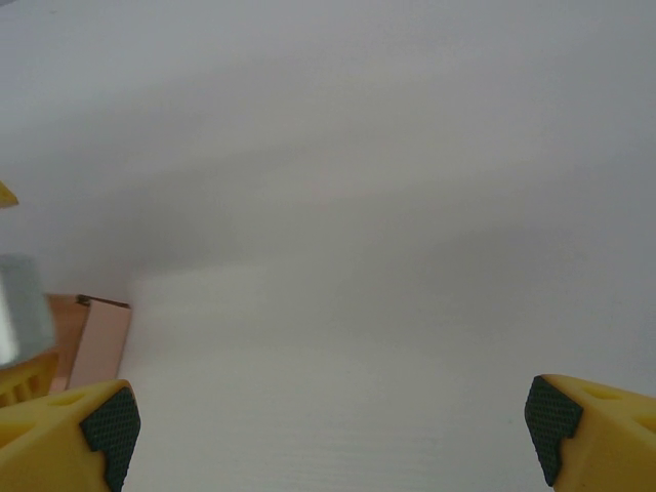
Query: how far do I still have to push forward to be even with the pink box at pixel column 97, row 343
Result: About 13 centimetres along the axis.
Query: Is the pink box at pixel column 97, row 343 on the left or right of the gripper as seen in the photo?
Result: Left, that's it.
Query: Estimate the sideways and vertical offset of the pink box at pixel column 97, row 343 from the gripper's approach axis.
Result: It's 15 centimetres left and 9 centimetres down.
